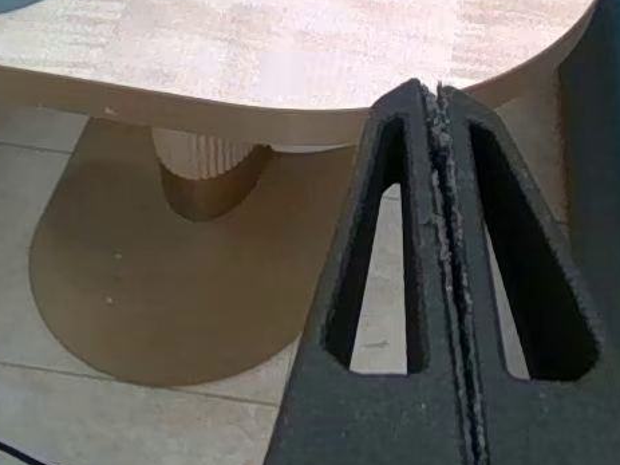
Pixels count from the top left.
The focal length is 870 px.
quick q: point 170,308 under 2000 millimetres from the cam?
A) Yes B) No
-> A) Yes
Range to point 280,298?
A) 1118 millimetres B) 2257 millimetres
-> A) 1118 millimetres
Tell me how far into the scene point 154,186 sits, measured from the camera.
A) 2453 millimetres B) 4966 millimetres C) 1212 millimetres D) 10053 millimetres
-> C) 1212 millimetres
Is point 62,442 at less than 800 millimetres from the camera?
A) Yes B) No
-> B) No
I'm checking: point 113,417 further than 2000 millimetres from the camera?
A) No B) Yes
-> A) No
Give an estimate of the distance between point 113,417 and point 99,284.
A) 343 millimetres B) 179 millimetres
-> B) 179 millimetres
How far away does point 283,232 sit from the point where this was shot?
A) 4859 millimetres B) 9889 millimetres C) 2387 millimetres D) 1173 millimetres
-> D) 1173 millimetres
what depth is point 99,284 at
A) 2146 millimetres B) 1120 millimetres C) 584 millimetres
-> B) 1120 millimetres
